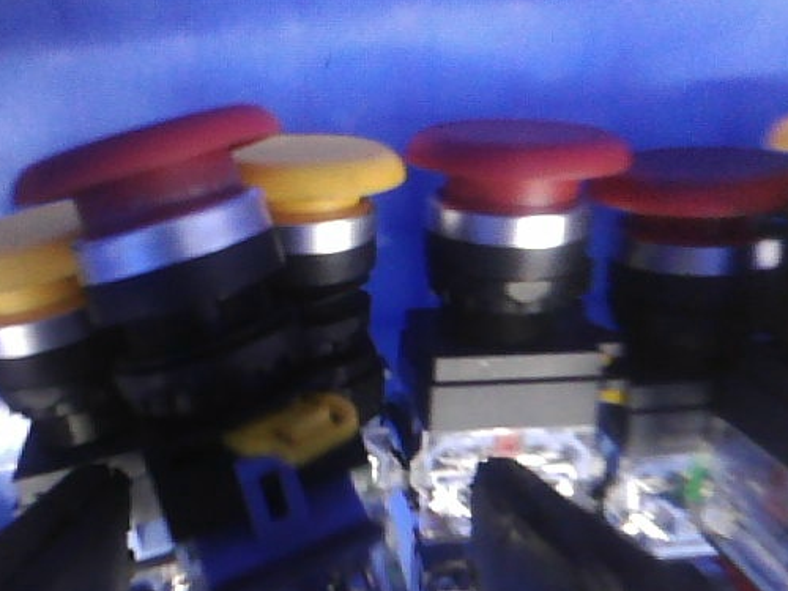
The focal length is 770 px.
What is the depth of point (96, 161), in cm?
9.5
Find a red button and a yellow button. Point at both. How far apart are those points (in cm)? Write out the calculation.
Red button: pixel (509, 166), depth ≈ 12.7 cm
Yellow button: pixel (314, 177), depth ≈ 12.3 cm
Offset in the image plane ≈ 3.2 cm
Depth offset = 12.7 − 12.3 = 0.4 cm
Straight-line distance = √(offset in the image plane² + depth offset²) = √(3.2² + 0.4²) = 3.2 cm
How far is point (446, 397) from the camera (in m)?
0.140
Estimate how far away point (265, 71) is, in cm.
14.7
